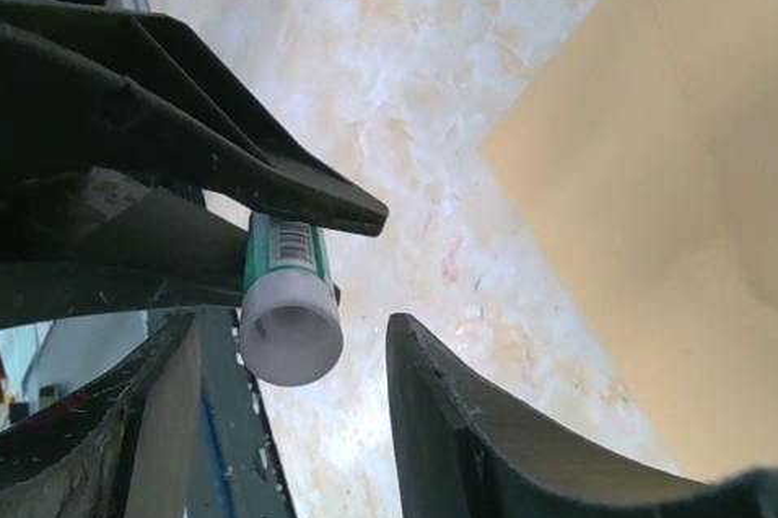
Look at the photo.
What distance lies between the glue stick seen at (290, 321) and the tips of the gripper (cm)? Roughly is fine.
Around 2 cm to the glue stick seen at (290, 321).
